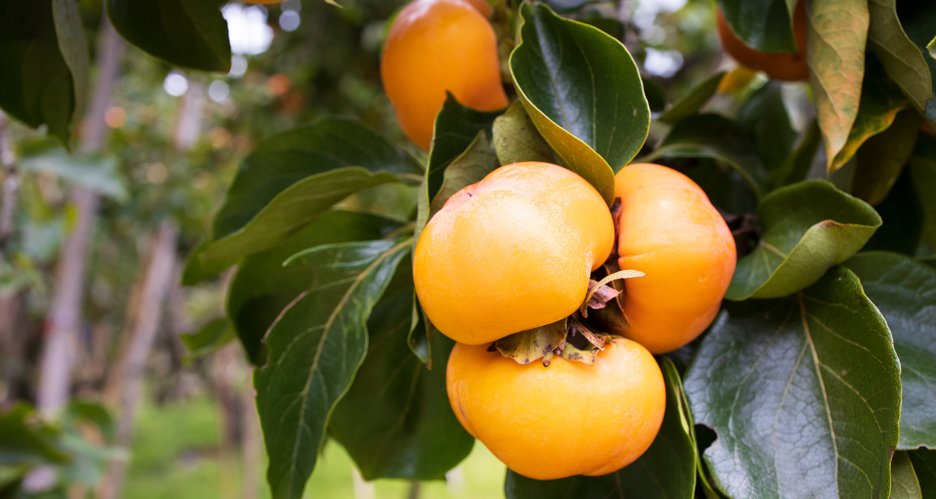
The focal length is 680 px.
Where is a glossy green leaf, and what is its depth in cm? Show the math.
Location: (400, 400)
Opposite edges: (398, 267), (407, 478)
Span in the image = √((407 − 398)² + (478 − 267)²) = 211 px
Physical span ≈ 9.6 cm
Distance = focal length × physical span ÷ span in the image = 680 × 9.6 ÷ 211 = 30.9 cm
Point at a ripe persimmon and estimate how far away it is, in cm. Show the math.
Location: (560, 409)
Opposite edges: (449, 400), (663, 413)
Span in the image = √((663 − 449)² + (413 − 400)²) = 214 px
Physical span ≈ 6.7 cm
Distance = focal length × physical span ÷ span in the image = 680 × 6.7 ÷ 214 = 21.3 cm
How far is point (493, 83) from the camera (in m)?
0.296
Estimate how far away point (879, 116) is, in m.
0.267
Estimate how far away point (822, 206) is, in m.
0.253
